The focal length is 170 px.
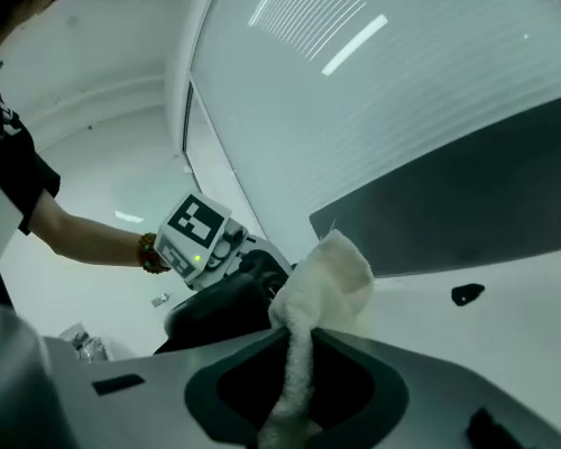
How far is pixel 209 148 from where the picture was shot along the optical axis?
1222 mm

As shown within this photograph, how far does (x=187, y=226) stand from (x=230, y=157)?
0.810 m

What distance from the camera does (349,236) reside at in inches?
17.49

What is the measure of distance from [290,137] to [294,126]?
40mm

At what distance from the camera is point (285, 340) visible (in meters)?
0.087

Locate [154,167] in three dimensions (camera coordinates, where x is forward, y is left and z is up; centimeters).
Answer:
(161.1, 135.6, 63.2)

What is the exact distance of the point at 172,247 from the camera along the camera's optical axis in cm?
16.2

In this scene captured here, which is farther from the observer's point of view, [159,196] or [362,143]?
[159,196]

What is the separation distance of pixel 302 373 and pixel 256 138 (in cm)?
74.4

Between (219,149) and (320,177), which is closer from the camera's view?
(320,177)

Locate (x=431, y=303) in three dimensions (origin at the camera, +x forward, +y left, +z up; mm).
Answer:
(218, -274, -138)

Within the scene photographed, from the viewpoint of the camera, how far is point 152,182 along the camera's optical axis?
5.123ft

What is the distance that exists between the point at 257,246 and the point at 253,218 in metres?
0.676

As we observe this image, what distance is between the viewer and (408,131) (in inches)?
11.04

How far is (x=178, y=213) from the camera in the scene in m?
0.173

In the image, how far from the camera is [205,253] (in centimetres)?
17.4

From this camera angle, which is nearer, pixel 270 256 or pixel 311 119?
pixel 270 256
